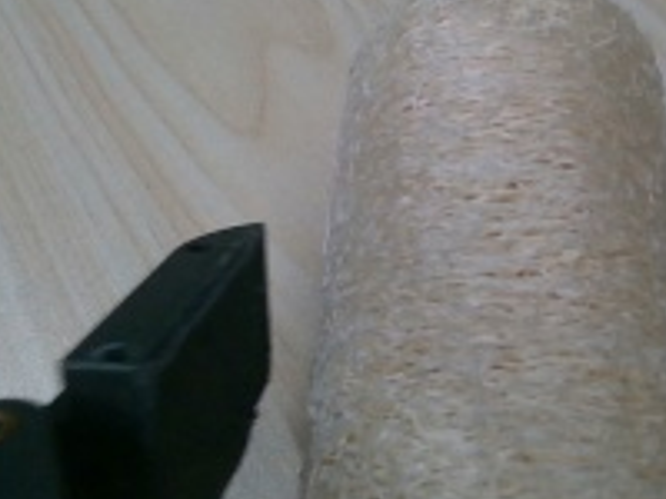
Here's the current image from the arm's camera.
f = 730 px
Taking depth into account, the loofah roll located at column 511, row 317 and the spot at pixel column 168, row 207 are 3 inches apart.
Taking depth into account, the spot at pixel column 581, row 88 and the spot at pixel column 244, row 71 are 3 inches apart.
Taking depth into account, the spot at pixel column 391, row 487 and the spot at pixel column 587, row 48 are 2 inches apart.
Taking depth into account, the spot at pixel column 281, row 211 and the spot at pixel column 604, row 360 are 3 inches apart.
The loofah roll located at column 511, row 317 lies at roughly 3 inches from the camera.
The camera sees the spot at pixel column 244, row 71 at a depth of 6 inches.
